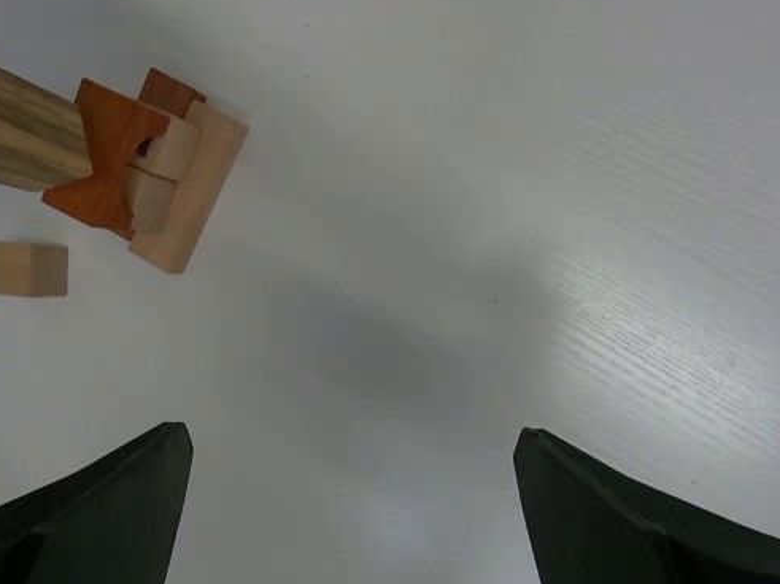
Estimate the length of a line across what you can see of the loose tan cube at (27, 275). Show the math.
Physical size ≈ 3.1 cm
Edges: (27, 242), (27, 297)
Size in the image = 297 - 242 = 55 px
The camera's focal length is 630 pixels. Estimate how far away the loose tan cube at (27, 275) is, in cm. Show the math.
Distance from the camera = focal length · physical size / size in the image = 630 · 3.1 / 55 = 35.5 cm
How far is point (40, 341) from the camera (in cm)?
38.0
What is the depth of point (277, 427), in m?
0.35
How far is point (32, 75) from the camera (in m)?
0.36
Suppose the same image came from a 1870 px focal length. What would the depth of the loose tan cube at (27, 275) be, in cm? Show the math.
Distance from the camera = focal length · physical size / size in the image = 1870 · 3.1 / 55 = 105.4 cm
